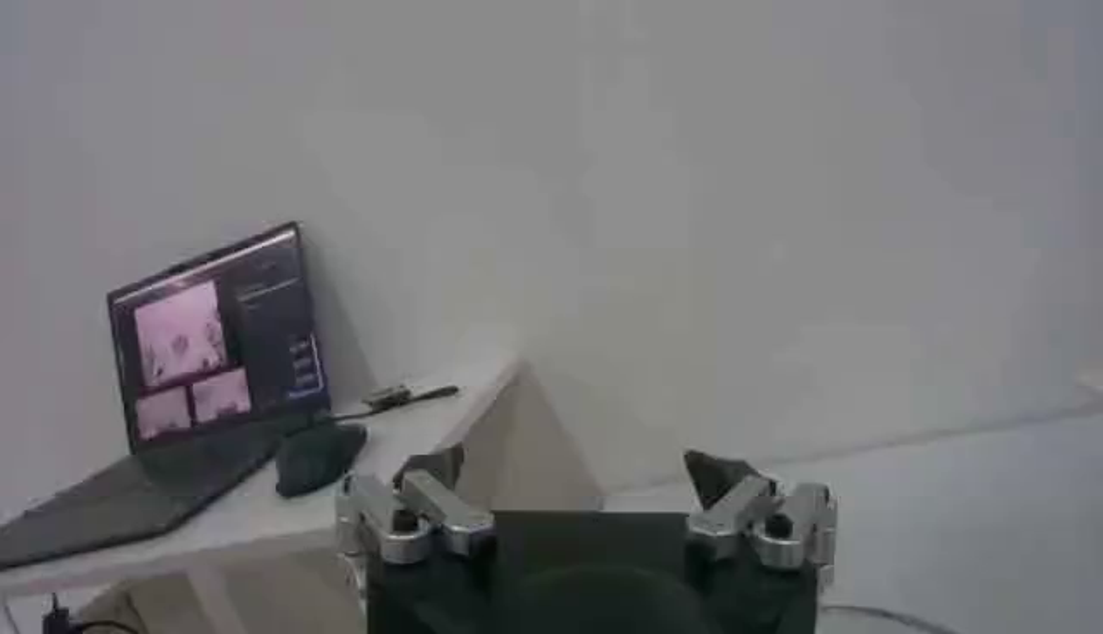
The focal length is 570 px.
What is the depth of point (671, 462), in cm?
70.2
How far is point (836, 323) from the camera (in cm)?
61.2
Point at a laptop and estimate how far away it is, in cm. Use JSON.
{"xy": [224, 388], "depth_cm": 78.6}
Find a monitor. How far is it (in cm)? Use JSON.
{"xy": [212, 323], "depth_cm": 79.8}
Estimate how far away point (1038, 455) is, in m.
0.528
